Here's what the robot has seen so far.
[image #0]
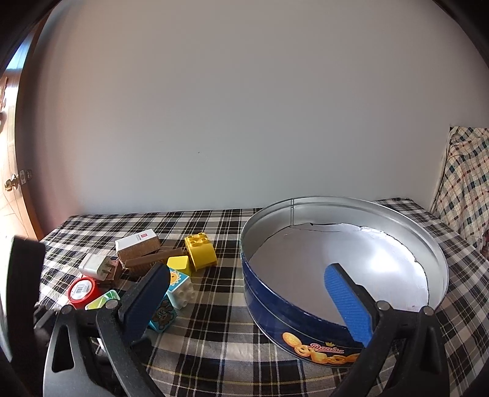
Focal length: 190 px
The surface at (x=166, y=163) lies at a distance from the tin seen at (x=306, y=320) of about seventeen inches.
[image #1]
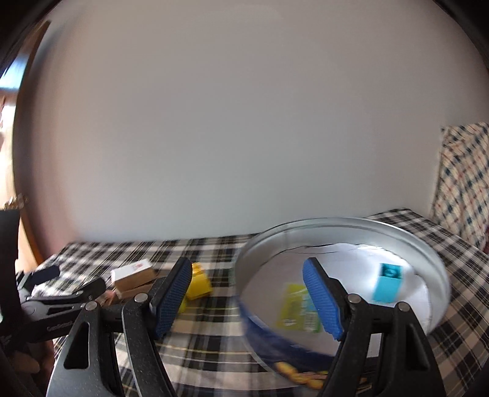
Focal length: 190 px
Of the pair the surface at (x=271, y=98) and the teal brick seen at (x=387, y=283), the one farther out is the surface at (x=271, y=98).
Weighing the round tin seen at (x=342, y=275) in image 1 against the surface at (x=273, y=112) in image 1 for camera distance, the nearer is the round tin seen at (x=342, y=275) in image 1.
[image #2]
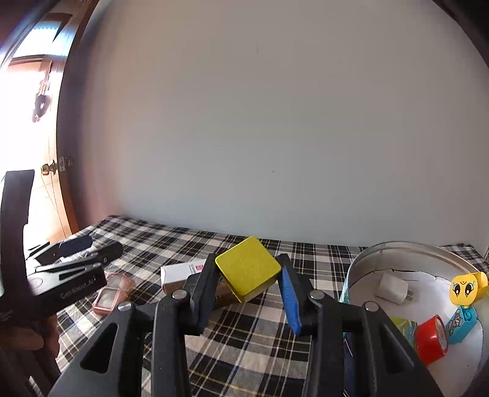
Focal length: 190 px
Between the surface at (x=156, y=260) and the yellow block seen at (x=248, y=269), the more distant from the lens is the surface at (x=156, y=260).
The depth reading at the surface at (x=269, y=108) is twelve inches.
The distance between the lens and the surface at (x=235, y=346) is six inches.
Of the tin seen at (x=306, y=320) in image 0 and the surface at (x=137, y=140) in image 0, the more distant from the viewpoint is the surface at (x=137, y=140) in image 0.
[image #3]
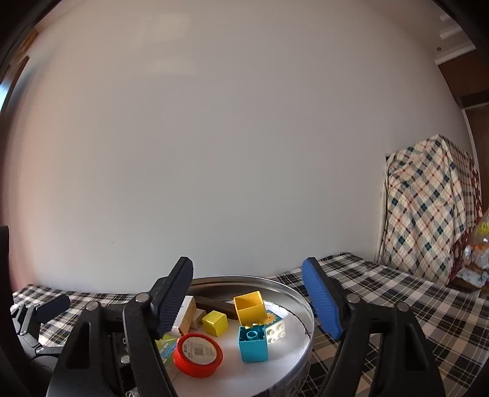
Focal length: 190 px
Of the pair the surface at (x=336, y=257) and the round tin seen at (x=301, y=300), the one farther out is the surface at (x=336, y=257).
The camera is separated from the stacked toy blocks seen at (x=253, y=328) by seven inches.
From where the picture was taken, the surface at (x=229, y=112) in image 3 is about sixteen inches away.
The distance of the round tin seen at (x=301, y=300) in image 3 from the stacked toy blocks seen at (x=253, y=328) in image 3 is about three inches.
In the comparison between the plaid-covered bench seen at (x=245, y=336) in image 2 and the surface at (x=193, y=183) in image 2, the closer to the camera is the plaid-covered bench seen at (x=245, y=336) in image 2.
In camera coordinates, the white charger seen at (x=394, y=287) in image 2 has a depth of seven inches.
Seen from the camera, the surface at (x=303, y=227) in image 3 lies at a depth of eighteen inches.
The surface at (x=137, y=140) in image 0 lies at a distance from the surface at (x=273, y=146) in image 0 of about thirteen inches.
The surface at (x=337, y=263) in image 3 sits seventeen inches from the camera.
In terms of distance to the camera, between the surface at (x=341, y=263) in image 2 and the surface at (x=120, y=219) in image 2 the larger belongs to the surface at (x=120, y=219) in image 2.
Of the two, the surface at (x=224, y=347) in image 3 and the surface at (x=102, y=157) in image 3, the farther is the surface at (x=102, y=157) in image 3.
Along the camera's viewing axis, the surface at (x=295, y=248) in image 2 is thirteen inches out.
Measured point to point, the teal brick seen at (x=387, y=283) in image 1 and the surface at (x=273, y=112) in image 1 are fifteen inches apart.
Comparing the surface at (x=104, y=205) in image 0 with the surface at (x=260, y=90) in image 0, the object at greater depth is the surface at (x=104, y=205) in image 0.
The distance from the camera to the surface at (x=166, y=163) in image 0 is sixteen inches.
